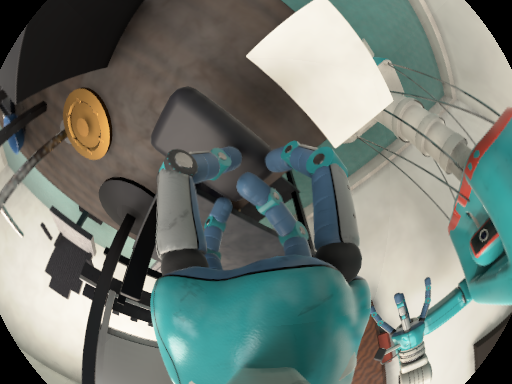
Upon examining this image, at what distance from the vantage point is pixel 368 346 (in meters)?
0.470

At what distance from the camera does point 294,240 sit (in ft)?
0.328

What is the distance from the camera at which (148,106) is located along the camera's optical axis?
18.2 cm

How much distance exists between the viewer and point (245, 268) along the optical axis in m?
0.037

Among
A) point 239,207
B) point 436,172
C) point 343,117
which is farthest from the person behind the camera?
point 436,172

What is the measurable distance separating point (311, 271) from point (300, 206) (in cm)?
54.3

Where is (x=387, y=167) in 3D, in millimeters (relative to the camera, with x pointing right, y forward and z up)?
(981, 1005, 183)

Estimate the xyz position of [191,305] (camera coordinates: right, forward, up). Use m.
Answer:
(-0.015, 0.031, -0.026)

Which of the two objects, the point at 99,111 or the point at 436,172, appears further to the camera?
the point at 436,172

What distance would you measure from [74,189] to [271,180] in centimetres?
50.9

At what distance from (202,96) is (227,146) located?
40mm

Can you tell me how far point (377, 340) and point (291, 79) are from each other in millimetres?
1075

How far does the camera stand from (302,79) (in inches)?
6.61

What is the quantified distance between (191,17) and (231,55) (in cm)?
7.3

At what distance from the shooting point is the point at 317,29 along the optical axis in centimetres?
12.2

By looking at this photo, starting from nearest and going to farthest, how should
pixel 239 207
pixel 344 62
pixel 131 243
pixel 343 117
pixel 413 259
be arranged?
pixel 344 62 < pixel 343 117 < pixel 239 207 < pixel 413 259 < pixel 131 243

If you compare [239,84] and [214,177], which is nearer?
[214,177]

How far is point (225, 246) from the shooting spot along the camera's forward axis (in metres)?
0.372

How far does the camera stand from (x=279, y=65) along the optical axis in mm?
157

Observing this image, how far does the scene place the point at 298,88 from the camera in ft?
0.577

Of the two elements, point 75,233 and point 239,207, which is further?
point 75,233

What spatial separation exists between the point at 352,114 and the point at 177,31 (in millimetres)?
250

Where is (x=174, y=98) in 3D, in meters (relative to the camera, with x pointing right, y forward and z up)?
(-0.054, 0.093, 0.062)
